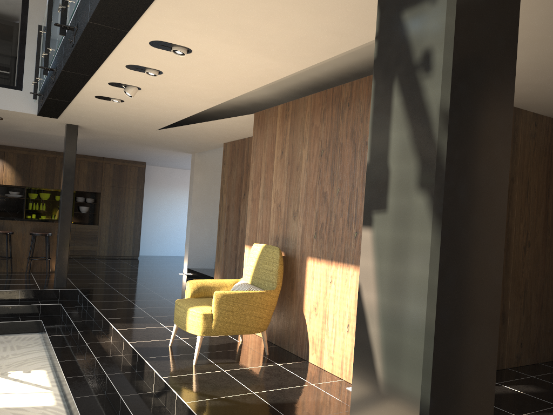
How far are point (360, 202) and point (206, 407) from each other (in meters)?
2.08

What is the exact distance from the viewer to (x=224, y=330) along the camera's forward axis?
4466mm

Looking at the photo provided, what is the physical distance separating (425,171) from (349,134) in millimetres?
3720

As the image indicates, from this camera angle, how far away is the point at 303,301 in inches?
191

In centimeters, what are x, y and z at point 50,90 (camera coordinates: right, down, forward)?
(-264, -144, 558)

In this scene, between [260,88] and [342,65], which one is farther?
[260,88]

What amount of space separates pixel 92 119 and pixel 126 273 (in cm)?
390

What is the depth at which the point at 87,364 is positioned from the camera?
5267mm

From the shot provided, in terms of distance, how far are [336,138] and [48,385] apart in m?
3.95

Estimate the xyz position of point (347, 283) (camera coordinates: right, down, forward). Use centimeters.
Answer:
(63, 62, 428)

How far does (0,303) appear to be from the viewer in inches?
282

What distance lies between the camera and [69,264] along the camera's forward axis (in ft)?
36.0

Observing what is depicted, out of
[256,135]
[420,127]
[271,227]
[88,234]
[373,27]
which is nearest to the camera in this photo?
[420,127]

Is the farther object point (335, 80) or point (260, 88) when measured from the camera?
point (260, 88)

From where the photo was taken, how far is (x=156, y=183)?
14.4 metres

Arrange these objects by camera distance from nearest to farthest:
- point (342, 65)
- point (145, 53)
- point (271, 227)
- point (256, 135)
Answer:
point (145, 53) < point (342, 65) < point (271, 227) < point (256, 135)

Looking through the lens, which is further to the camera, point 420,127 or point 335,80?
point 335,80

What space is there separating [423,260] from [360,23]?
8.98 feet

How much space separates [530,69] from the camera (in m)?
3.78

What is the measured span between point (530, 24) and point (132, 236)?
11.8 metres

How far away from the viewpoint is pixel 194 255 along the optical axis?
10.6m

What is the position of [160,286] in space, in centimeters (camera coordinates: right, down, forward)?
(-212, 132, 877)

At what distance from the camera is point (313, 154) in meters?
4.86
